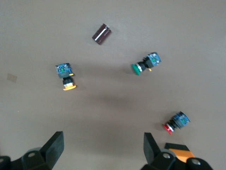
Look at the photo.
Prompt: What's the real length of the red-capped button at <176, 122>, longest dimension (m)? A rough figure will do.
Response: about 0.08 meters

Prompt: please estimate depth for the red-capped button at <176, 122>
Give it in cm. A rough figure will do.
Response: about 43 centimeters

